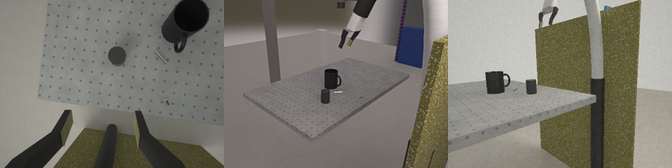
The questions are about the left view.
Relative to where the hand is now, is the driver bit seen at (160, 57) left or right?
right

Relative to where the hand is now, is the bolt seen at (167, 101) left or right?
right

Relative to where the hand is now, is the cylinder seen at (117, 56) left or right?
right

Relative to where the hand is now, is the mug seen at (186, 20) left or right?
right

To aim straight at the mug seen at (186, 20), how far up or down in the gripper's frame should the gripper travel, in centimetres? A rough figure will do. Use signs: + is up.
+7

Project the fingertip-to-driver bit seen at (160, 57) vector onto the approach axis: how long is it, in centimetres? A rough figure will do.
30

